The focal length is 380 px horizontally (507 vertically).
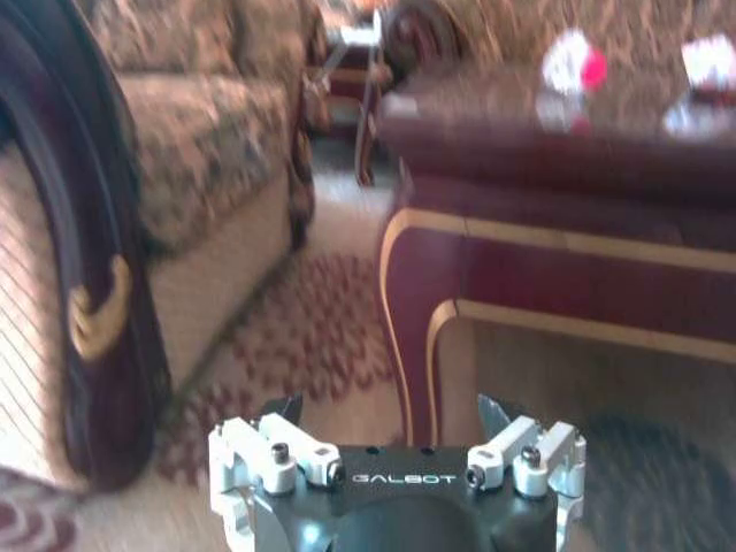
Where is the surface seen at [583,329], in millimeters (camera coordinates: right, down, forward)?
(285, 52, 501)

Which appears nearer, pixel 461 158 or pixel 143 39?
pixel 461 158

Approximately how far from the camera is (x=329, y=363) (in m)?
0.934

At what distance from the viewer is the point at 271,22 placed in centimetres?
107.9

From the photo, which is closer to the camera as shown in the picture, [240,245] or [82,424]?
[82,424]

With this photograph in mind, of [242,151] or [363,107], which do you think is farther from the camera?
[363,107]

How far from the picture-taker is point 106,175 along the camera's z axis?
1.775ft

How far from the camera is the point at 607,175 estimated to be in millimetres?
396

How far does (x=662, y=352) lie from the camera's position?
0.498 metres

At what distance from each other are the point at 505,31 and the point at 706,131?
172.9 centimetres

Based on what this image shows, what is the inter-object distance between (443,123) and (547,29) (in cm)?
179.4

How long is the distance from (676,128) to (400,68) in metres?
1.341

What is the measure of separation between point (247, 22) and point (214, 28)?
0.108m

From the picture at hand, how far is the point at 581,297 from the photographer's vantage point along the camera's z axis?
47.6cm

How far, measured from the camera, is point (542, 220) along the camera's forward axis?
0.448 metres

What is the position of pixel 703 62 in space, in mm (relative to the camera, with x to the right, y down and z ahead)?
(539, -263, 606)

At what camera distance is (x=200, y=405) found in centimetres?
81.8

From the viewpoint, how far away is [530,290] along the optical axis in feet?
1.603

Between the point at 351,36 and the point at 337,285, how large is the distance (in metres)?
0.960

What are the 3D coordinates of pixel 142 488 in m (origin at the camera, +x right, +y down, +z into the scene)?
(-0.416, 0.285, 0.670)

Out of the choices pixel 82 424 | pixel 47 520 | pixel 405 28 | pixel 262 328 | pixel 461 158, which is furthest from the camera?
pixel 405 28

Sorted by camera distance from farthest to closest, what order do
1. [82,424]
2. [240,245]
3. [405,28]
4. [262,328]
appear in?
[405,28] > [262,328] > [240,245] > [82,424]

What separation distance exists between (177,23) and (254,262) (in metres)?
0.520
